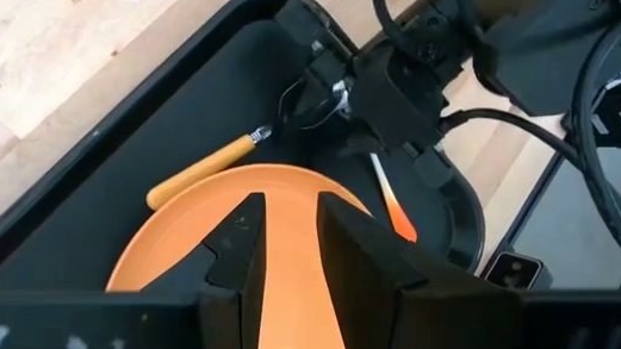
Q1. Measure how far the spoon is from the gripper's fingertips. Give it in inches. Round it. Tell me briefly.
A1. Measured at the fingertips, my distance to the spoon is 8 inches.

